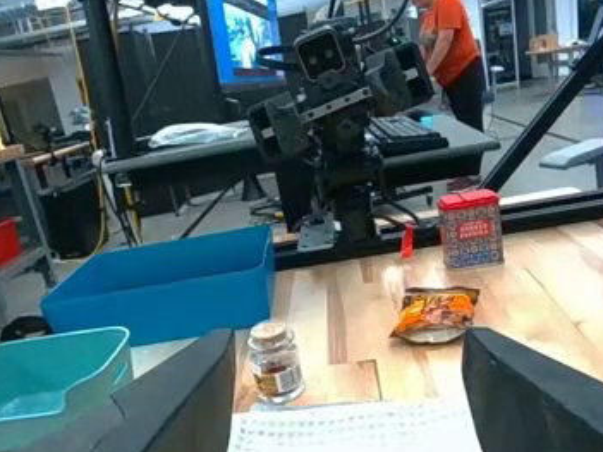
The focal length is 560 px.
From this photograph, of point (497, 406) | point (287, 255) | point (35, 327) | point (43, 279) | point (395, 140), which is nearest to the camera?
point (497, 406)

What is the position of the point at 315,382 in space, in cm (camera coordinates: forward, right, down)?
(47.2, 1.2, 13.4)

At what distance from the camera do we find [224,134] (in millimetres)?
1204

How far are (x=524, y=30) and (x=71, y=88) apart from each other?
3960mm

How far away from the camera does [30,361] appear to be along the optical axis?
0.519m

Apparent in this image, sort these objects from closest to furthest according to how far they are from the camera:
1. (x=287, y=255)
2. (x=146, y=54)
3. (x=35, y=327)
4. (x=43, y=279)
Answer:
(x=35, y=327) < (x=287, y=255) < (x=146, y=54) < (x=43, y=279)

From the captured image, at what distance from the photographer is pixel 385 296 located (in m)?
0.623

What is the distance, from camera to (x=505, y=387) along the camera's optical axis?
8.6 cm

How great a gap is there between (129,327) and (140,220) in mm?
696

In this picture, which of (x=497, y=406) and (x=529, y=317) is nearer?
(x=497, y=406)

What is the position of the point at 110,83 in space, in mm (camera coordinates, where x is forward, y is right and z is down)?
(1175, -399, -297)

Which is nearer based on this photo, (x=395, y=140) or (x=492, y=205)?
(x=492, y=205)

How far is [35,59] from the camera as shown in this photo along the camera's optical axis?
4895mm

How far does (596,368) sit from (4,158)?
3.306m

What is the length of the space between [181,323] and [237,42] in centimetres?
84.2

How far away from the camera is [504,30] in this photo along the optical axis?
4603mm

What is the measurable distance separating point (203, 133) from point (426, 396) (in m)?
0.954

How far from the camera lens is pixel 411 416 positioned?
35.9 cm

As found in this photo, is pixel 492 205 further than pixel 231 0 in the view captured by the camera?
No

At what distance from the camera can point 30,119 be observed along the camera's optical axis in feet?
15.825

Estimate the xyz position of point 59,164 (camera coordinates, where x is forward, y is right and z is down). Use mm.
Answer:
(5096, -2213, -561)

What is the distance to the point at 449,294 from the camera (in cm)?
57.5

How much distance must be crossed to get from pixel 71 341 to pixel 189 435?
0.489m
